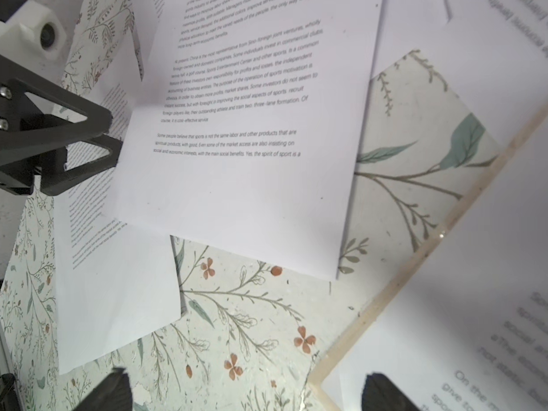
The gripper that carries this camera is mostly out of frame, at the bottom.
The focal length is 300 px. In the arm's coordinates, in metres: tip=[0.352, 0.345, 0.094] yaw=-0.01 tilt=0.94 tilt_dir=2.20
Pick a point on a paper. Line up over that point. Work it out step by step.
Paper: at (237, 165)
Spot straight below the gripper: (331, 357)
Gap right in the image ≈ -0.060 m
Gap up in the image ≈ 0.110 m
Image right, in the arm's axes = (cos(yaw), sin(yaw)) = (cos(-0.01), sin(-0.01)) = (1.000, -0.010)
Image up, in the arm's axes = (-sin(yaw), cos(yaw)) = (0.010, 1.000)
Move = gap right * image right + gap up * image up = -0.060 * (1.000, -0.010) + 0.110 * (0.010, 1.000) = (-0.059, 0.111) m
New position = tip + move = (0.352, 0.345) + (-0.059, 0.111) = (0.293, 0.456) m
Distance to move = sqrt((-0.059)^2 + 0.111^2) = 0.126 m
Lined up before moving (within 0.02 m)? 0.126 >= 0.02, so no
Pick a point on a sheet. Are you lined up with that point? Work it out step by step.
Sheet: at (524, 337)
Spot straight below the gripper: (331, 357)
Gap right in the image ≈ 0.073 m
Gap up in the image ≈ 0.014 m
Image right, in the arm's axes = (cos(yaw), sin(yaw)) = (cos(-0.01), sin(-0.01)) = (1.000, -0.010)
Image up, in the arm's axes = (-sin(yaw), cos(yaw)) = (0.010, 1.000)
Move = gap right * image right + gap up * image up = 0.073 * (1.000, -0.010) + 0.014 * (0.010, 1.000) = (0.073, 0.013) m
New position = tip + move = (0.352, 0.345) + (0.073, 0.013) = (0.425, 0.358) m
Distance to move = sqrt(0.073^2 + 0.013^2) = 0.074 m
Lined up (within 0.02 m)? 0.074 >= 0.02, so no
